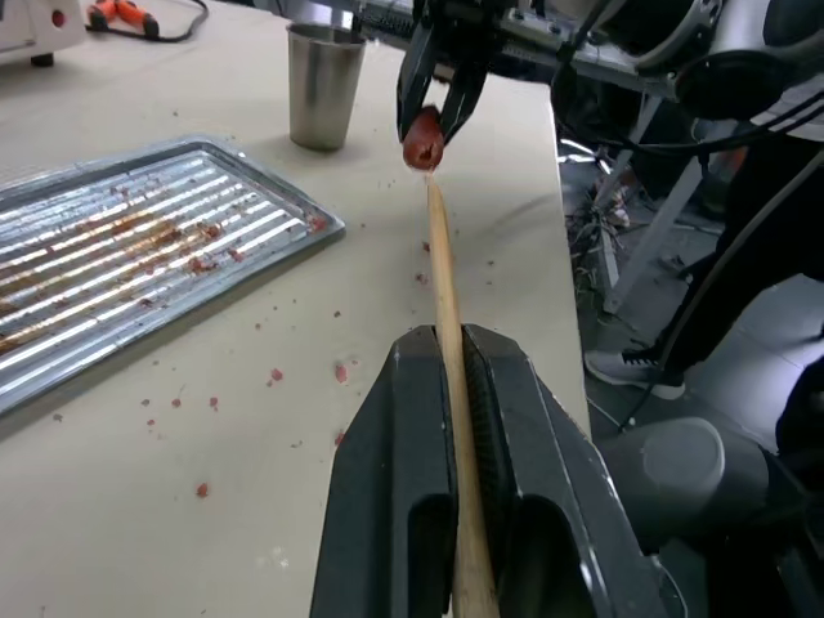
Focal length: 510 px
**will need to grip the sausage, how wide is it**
roughly 0.020 m

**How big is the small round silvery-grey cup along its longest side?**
roughly 0.099 m

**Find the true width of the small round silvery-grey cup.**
roughly 0.054 m

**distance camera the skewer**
roughly 0.109 m

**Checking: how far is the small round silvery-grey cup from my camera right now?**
roughly 0.398 m

